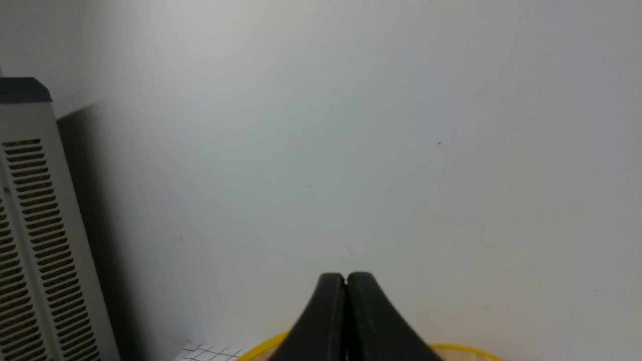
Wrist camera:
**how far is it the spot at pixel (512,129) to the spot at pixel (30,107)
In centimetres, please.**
46.3

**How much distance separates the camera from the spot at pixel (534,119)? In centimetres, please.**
31.0

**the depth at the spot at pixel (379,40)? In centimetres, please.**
34.0

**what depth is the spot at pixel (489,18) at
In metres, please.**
0.306

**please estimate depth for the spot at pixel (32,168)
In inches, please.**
18.3

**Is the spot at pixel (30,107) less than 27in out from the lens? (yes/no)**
Yes

